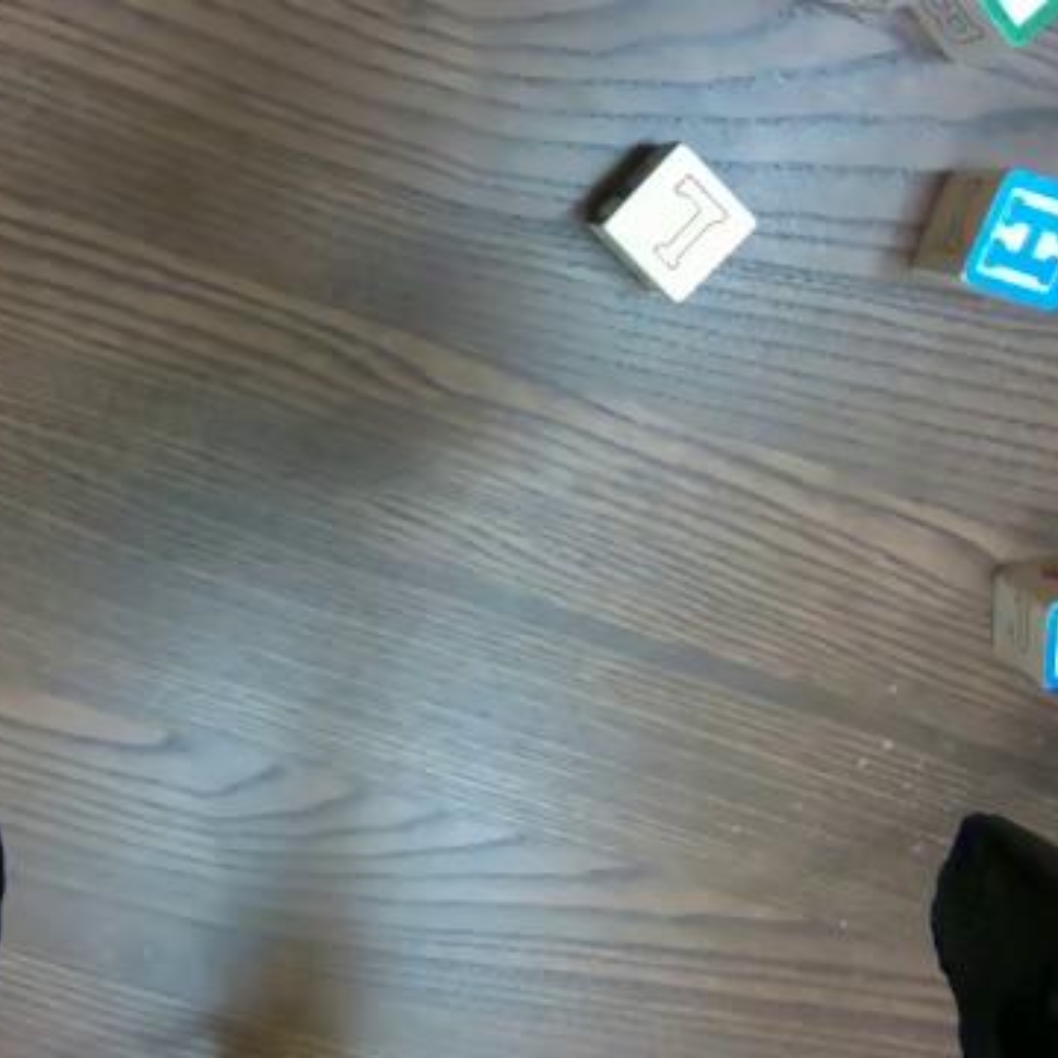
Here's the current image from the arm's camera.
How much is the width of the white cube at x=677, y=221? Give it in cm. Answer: 3.1 cm
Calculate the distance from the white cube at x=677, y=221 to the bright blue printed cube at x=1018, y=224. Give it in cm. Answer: 9.1 cm
